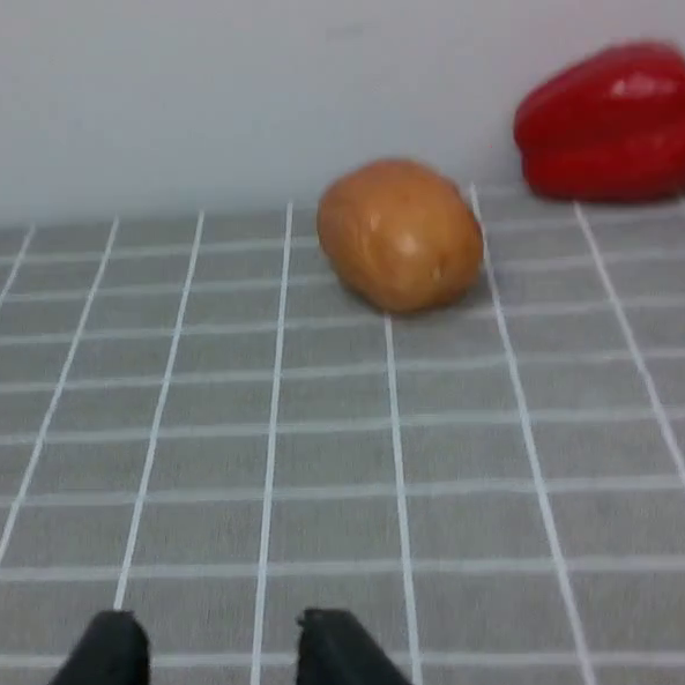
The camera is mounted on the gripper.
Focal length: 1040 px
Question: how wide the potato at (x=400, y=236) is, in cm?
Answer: That'd be about 6.2cm.

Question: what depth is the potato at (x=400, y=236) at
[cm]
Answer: 42.1cm or so.

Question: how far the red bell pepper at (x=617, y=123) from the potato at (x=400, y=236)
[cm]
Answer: Just about 13.5cm.

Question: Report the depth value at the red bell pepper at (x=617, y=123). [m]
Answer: 0.474m, roughly.

